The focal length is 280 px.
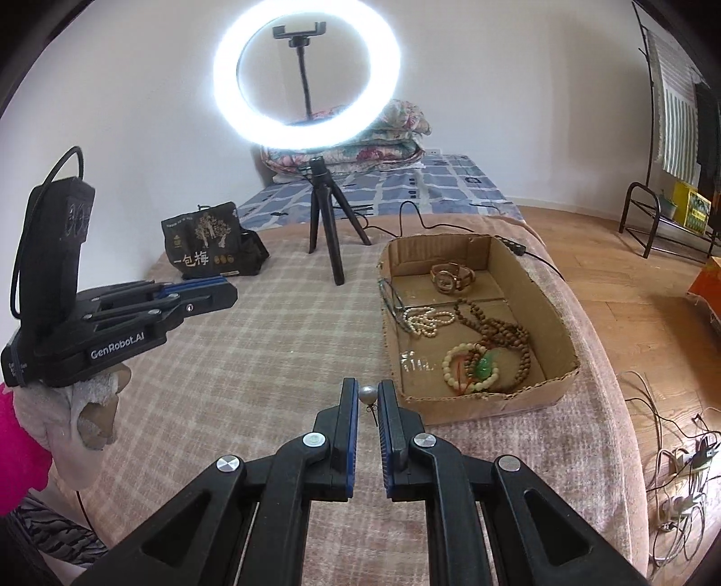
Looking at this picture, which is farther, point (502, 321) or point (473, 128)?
point (473, 128)

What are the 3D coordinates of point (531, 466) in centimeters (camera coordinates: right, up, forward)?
(14.9, -13.5, 18.3)

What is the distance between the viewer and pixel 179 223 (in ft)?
1.512

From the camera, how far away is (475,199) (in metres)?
0.704

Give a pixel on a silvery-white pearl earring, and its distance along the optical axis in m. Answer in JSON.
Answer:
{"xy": [367, 393], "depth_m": 0.118}

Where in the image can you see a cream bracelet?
(451, 365)

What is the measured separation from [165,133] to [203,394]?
83.7 centimetres

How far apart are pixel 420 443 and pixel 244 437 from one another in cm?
23.2

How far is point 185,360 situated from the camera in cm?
33.9

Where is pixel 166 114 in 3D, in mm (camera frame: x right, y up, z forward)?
(-624, 633, 540)

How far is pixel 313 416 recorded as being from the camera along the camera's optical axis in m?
0.258

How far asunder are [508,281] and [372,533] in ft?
1.072

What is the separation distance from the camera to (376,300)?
0.384m

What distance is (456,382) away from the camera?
24.8 cm

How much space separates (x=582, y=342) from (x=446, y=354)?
185 millimetres

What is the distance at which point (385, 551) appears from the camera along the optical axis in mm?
152

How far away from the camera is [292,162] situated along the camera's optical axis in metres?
1.074

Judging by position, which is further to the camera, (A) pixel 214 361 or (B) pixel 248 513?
(A) pixel 214 361

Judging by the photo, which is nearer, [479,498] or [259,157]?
[479,498]
